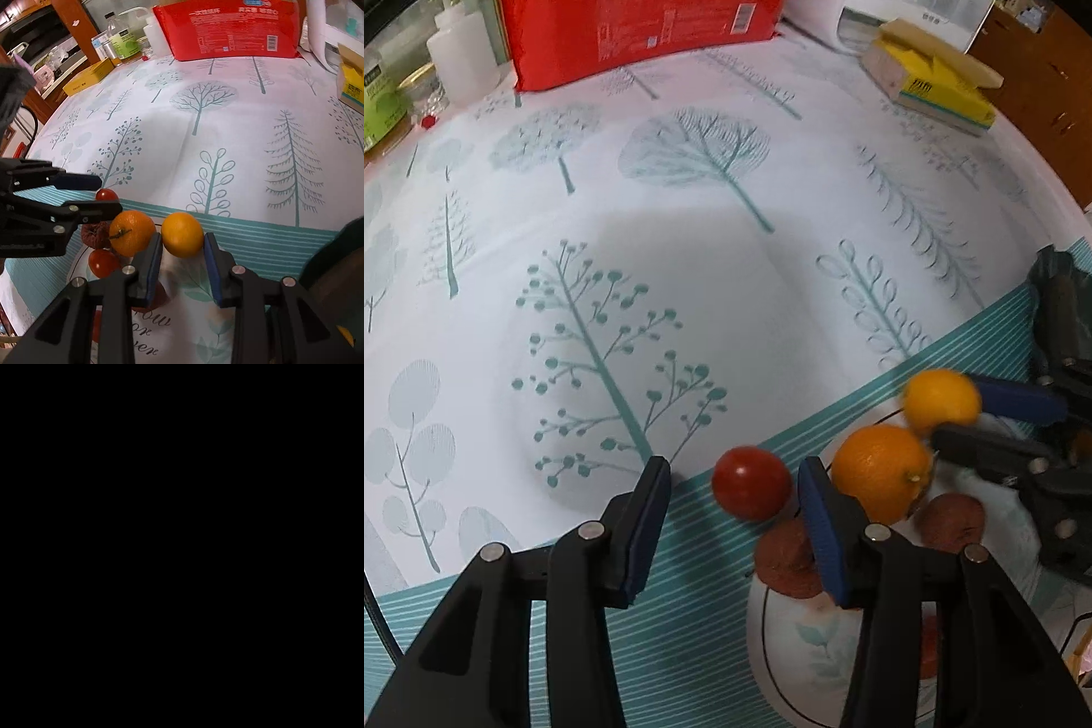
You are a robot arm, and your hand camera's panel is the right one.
Q: Compute the depth of the tomato at column 751, row 488 in camera coordinates. Reply in plain English.
A: The camera is 10.7 cm from the tomato at column 751, row 488.
Q: How much is the distance from the tomato at column 751, row 488 to pixel column 936, row 155? Reply in plain English.
A: That's roughly 30.3 cm.
Q: What's the as-the-crow-flies distance from pixel column 610, row 235 to pixel column 771, row 540? Reply in plain English.
A: My estimate is 15.1 cm.
Q: Estimate the camera's range to pixel column 610, row 235. Reply in plain English.
A: Looks like 15.4 cm.
Q: how far apart pixel column 863, row 107 and pixel column 705, row 636
Reply in plain English.
A: Best guess: 38.1 cm.
Q: Does pixel column 771, row 540 appear closer to the camera than pixel column 863, row 107 in this picture?
A: yep
